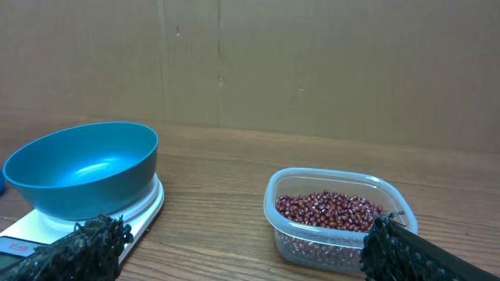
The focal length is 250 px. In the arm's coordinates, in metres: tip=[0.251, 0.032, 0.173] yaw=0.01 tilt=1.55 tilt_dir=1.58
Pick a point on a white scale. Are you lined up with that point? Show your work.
White scale: at (39, 229)
Where the gripper would land if lowered vertically: below the image
Offset right in the image ≈ -0.244 m
Offset up in the image ≈ 0.150 m
Image right, in the arm's axes = (cos(yaw), sin(yaw)) = (cos(0.01), sin(0.01)) = (1.000, 0.010)
Image up, in the arm's axes = (-sin(yaw), cos(yaw)) = (-0.010, 1.000)
Move = offset right × image right + offset up × image up = -0.244 × (1.000, 0.010) + 0.150 × (-0.010, 1.000) = (-0.245, 0.148) m
Target = tip + move = (0.251, 0.032) + (-0.245, 0.148) = (0.006, 0.180) m
Length of the move = √((-0.245)² + 0.148²) = 0.286 m
Lined up (within 0.02 m)? 0.286 ≥ 0.02, so no
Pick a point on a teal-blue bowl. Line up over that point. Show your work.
Teal-blue bowl: at (80, 172)
Where the gripper would land if lowered vertically: below the image
Offset right in the image ≈ -0.242 m
Offset up in the image ≈ 0.238 m
Image right, in the arm's axes = (cos(yaw), sin(yaw)) = (cos(0.01), sin(0.01)) = (1.000, 0.010)
Image up, in the arm's axes = (-sin(yaw), cos(yaw)) = (-0.010, 1.000)
Move = offset right × image right + offset up × image up = -0.242 × (1.000, 0.010) + 0.238 × (-0.010, 1.000) = (-0.244, 0.236) m
Target = tip + move = (0.251, 0.032) + (-0.244, 0.236) = (0.007, 0.268) m
Length of the move = √((-0.244)² + 0.236²) = 0.339 m
Already lined up (within 0.02 m)? 0.339 ≥ 0.02, so no
